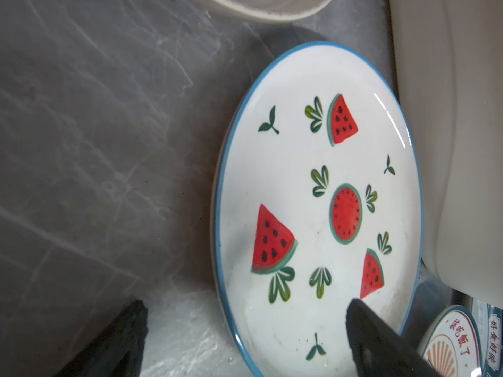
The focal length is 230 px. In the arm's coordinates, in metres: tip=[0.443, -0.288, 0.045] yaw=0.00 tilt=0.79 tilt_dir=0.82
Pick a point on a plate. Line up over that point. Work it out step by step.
Plate: at (317, 231)
Going straight down, the gripper lands at: (232, 306)
Offset right in the image ≈ 0.069 m
Offset up in the image ≈ 0.024 m
Image right, in the arm's axes = (cos(yaw), sin(yaw)) = (cos(0.00), sin(0.00)) = (1.000, 0.000)
Image up, in the arm's axes = (-sin(yaw), cos(yaw)) = (0.000, 1.000)
Move = offset right × image right + offset up × image up = 0.069 × (1.000, 0.000) + 0.024 × (0.000, 1.000) = (0.069, 0.024) m
Goal = tip + move = (0.443, -0.288) + (0.069, 0.024) = (0.512, -0.264) m
Distance to move = √(0.069² + 0.024²) = 0.073 m
Lined up already (within 0.02 m)? 0.073 ≥ 0.02, so no
